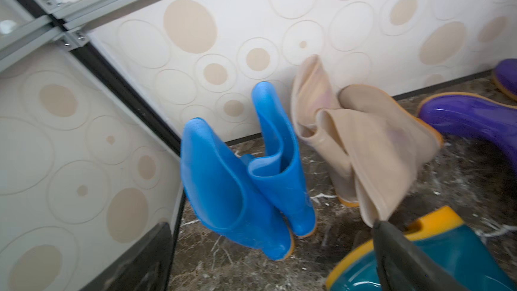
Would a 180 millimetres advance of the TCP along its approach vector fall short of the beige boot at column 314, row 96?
Yes.
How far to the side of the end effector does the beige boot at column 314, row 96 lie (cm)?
6.8 centimetres right, more or less.
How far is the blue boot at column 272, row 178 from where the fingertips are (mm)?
About 100 millimetres.
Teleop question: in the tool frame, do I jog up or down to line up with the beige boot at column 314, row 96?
It's down.
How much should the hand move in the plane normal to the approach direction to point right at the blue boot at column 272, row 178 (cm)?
It's 0.1 centimetres right and 4.9 centimetres down in the gripper's frame.
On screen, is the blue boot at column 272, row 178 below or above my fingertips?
The blue boot at column 272, row 178 appears above the fingertips in the 2D image.
